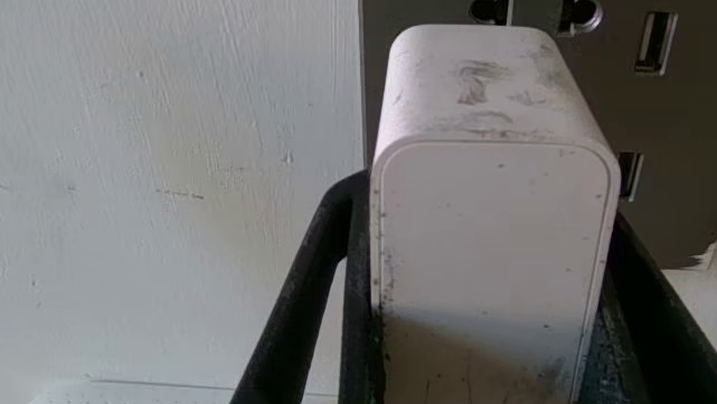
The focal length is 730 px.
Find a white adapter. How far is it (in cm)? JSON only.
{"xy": [494, 162], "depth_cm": 8.6}
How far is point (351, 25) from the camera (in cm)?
16.9
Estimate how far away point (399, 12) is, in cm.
15.7
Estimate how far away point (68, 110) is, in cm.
18.9
